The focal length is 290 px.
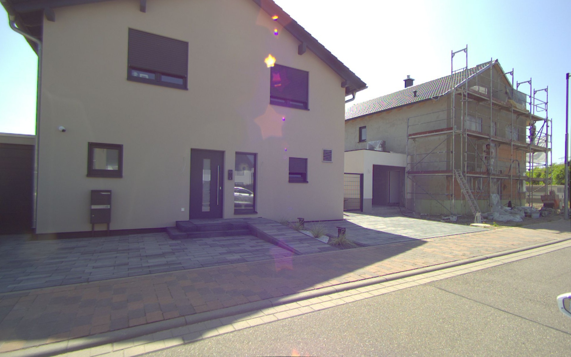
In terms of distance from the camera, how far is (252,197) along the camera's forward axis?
9.96m

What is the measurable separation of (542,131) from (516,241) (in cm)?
1765

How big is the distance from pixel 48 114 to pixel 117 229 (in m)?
3.19

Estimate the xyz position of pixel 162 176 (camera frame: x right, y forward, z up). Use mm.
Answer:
(-3620, 8460, 107)

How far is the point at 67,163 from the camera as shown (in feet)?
24.3

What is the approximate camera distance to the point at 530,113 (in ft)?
62.8

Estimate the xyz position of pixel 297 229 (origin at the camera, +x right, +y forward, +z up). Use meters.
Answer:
(0.30, 8.73, -1.40)

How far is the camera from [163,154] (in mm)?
8452

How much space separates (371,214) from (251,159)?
5.76 m

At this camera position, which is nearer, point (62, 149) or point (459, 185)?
point (62, 149)

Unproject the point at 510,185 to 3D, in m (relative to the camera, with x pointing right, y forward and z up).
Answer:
(15.12, 19.85, -0.29)

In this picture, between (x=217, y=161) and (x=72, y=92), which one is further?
(x=217, y=161)

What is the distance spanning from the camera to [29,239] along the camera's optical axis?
7.15 metres

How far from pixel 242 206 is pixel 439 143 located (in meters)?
11.6

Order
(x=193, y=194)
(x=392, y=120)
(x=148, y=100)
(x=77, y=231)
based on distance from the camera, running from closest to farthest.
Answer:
(x=77, y=231)
(x=148, y=100)
(x=193, y=194)
(x=392, y=120)

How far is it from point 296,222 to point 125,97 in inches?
230

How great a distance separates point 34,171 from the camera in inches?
282

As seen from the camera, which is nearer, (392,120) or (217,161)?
(217,161)

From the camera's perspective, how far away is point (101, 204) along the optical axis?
295 inches

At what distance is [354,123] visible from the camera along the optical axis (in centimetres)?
2097

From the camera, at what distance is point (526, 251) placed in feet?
21.3

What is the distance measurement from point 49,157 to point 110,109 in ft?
5.91

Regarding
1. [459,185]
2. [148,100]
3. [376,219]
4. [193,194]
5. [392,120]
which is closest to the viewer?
[148,100]
